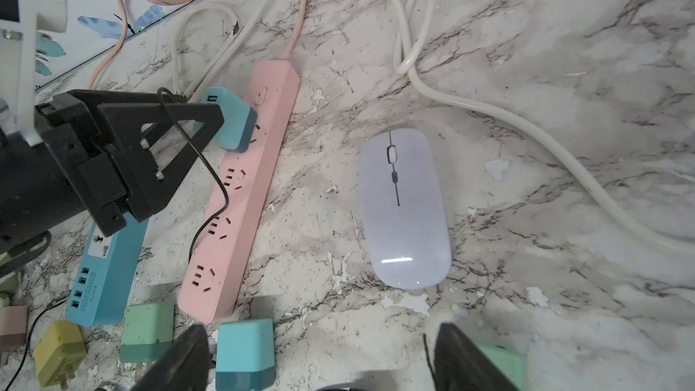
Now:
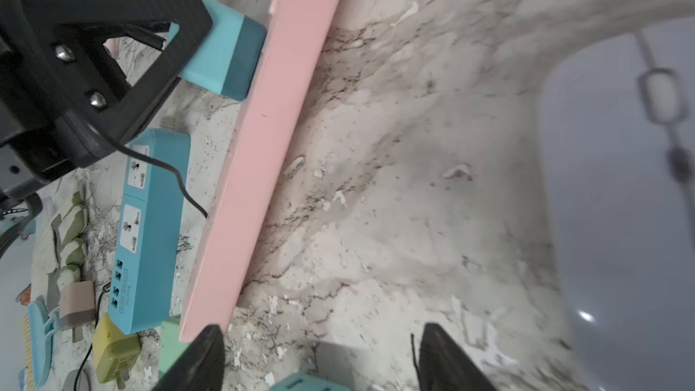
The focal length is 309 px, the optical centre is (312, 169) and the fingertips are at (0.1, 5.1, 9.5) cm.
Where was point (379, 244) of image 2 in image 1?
[292, 231]
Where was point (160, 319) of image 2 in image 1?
[119, 315]
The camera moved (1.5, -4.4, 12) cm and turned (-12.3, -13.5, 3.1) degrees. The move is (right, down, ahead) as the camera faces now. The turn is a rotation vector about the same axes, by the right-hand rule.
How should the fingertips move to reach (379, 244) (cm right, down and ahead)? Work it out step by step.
Match in image 1: (292, 231)
Lens distortion: small
With the camera's turn undone = (292, 231) rotated by (12.3, 13.5, -3.1) degrees = (367, 163)
Parallax in y = 163 − 244 = -81 px
Pixels from centre = 163 − 169 = -6 px
Depth = (focal length × move down − pixels from centre × move ahead) ÷ parallax = (309 × (-4.4) − (-6) × 12) ÷ (-81) = (-1359.6 − (-72)) ÷ (-81) = -1287.6 ÷ (-81) = 15.9 cm
Right of the camera ≈ 3.5 cm
Down from the camera ≈ 3.6 cm
From the fingertips = (right, down, depth) − fingertips = (3.5, 3.6, 15.9) − (0.1, 5.1, 9.5) = (3.4, -1.5, 6.4) cm
Would closing now pinch that exact spot? no
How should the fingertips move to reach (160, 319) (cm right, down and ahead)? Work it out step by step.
Match in image 1: (119, 315)
Lens distortion: small
With the camera's turn undone = (119, 315) rotated by (12.3, 13.5, -3.1) degrees = (223, 237)
Parallax in y = 237 − 319 = -82 px
Pixels from centre = 237 − 169 = 68 px
Depth = (focal length × move down − pixels from centre × move ahead) ÷ parallax = (309 × (-4.4) − 68 × 12) ÷ (-82) = (-1359.6 − 816) ÷ (-82) = -2175.6 ÷ (-82) = 26.5 cm
Right of the camera ≈ -13.1 cm
Down from the camera ≈ 12.1 cm
From the fingertips = (right, down, depth) − fingertips = (-13.1, 12.1, 26.5) − (0.1, 5.1, 9.5) = (-13.2, 7.0, 17.0) cm
Would closing now pinch that exact spot? no
